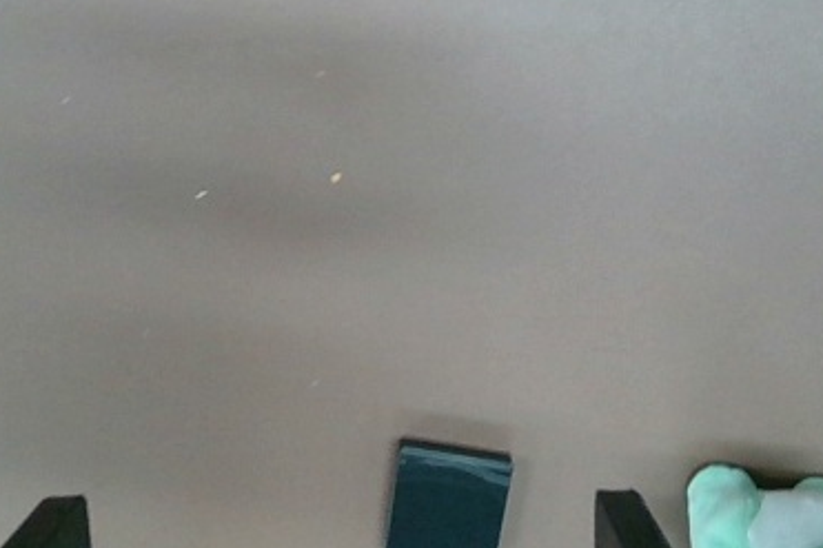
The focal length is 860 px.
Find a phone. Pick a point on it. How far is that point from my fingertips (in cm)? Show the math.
Where the fingertips would meet: at (343, 509), depth ≈ 16.4 cm
Phone: at (449, 506), depth ≈ 54.0 cm
Forward = object depth - fingertip depth = 54.0 - 16.4 = 37.6 cm
Right of the fingertips ≈ 4.2 cm
Down from the fingertips ≈ 13.6 cm
Total distance = sqrt(forward^2 + right^2 + down^2) = sqrt(37.6^2 + 4.2^2 + 13.6^2) = 40.2 cm
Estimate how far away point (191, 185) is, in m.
0.518
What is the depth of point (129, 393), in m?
0.550
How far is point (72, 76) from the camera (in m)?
0.509
